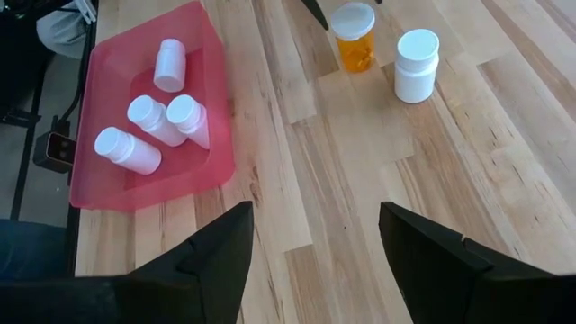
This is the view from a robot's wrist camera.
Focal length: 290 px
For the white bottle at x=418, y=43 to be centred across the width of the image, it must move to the left.
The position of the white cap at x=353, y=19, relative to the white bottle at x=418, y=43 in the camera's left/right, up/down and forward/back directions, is 5.2 cm left, 4.1 cm up and 3.9 cm forward.
